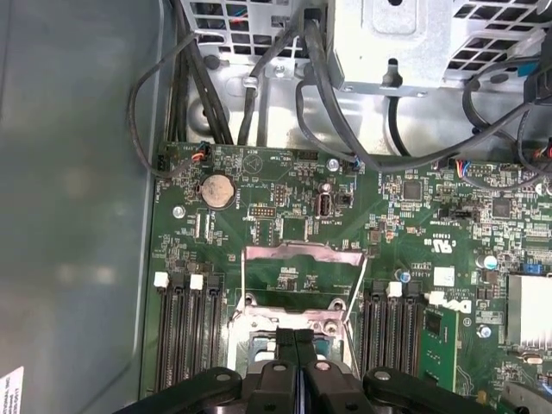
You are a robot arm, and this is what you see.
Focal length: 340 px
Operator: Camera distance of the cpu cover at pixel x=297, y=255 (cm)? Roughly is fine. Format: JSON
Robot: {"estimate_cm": 21}
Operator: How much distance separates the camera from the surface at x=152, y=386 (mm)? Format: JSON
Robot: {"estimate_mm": 206}
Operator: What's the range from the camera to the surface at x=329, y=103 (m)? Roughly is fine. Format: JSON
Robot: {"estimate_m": 0.16}
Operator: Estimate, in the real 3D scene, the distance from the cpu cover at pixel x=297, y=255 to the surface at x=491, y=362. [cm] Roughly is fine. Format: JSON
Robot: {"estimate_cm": 14}
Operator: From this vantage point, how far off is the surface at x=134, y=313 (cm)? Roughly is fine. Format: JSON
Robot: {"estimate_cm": 20}
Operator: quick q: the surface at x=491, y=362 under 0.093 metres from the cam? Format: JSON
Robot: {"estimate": false}
